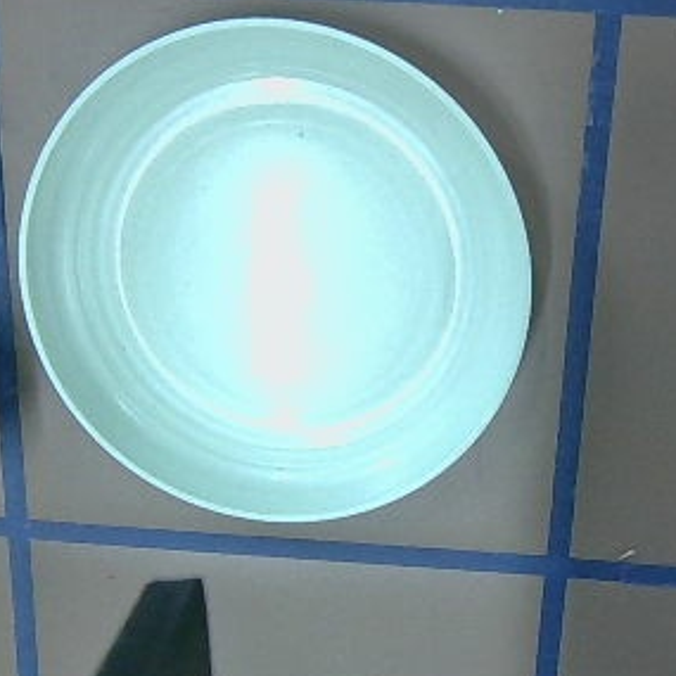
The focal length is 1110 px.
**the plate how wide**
I'd say 195 mm.

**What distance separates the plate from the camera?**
It's about 437 mm away.

